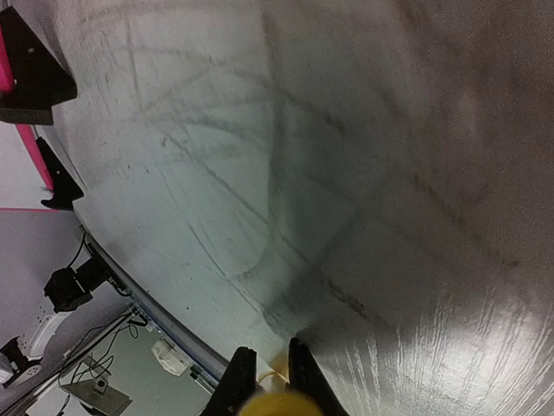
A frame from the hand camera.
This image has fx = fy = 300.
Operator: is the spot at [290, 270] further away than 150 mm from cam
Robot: No.
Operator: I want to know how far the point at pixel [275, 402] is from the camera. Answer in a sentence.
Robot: The z-distance from the camera to the point at pixel [275, 402] is 65 mm.
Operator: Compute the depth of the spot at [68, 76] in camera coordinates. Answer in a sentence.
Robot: The spot at [68, 76] sits 102 mm from the camera.
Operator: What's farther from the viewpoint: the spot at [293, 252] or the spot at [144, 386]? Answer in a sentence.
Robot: Of the spot at [293, 252] and the spot at [144, 386], the one farther from the camera is the spot at [144, 386].
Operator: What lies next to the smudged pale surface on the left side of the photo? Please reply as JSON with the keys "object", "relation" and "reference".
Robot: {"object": "black equipment with cables", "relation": "next to", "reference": "smudged pale surface"}
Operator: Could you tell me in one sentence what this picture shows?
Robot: A tilted close-up view of a pale, smudged and streaked surface, with dark gripper fingers at the bottom and robotic equipment and cables off to the left.
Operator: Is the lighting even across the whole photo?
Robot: No, there's a bright glare at the lower right.
